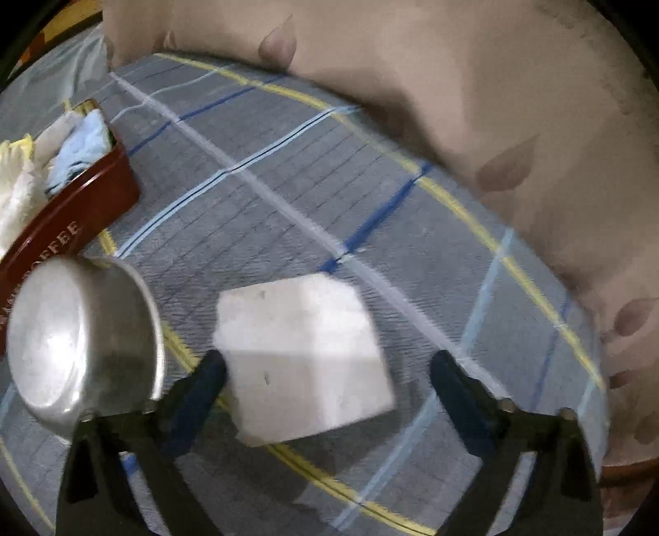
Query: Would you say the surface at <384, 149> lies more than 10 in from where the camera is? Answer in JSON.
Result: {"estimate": false}
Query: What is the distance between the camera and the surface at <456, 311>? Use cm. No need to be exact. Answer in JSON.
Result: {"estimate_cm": 16}
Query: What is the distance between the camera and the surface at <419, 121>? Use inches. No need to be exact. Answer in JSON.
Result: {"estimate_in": 7}
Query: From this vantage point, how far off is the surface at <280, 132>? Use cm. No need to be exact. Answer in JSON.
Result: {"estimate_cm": 19}
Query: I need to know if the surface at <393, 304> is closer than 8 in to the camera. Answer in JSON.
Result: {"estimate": true}
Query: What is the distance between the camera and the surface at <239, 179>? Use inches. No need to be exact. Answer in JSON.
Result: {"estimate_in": 6}
